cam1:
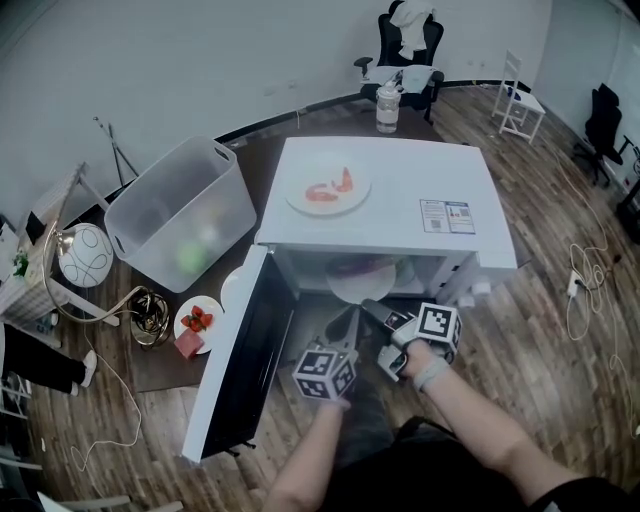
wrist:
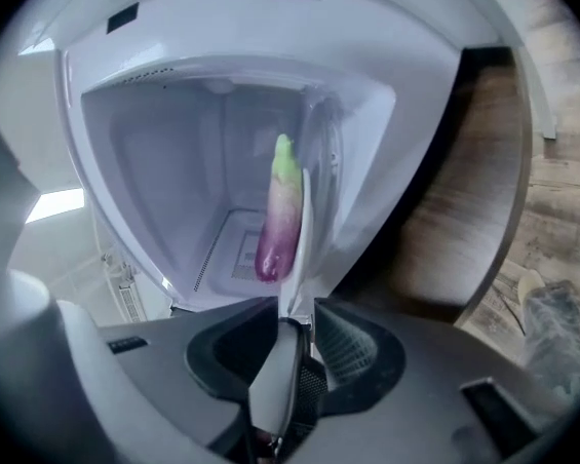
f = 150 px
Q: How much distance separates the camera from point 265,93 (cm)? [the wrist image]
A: 21.8 centimetres.
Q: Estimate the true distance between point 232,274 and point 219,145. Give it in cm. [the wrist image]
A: 25.9 centimetres.
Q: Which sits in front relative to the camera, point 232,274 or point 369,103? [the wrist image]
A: Point 369,103.
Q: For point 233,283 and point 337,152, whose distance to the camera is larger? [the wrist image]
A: Point 233,283.
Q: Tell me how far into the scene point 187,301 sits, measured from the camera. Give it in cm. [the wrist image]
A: 21.9 centimetres.
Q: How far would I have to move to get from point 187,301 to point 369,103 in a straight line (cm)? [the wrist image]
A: 32.1 centimetres.
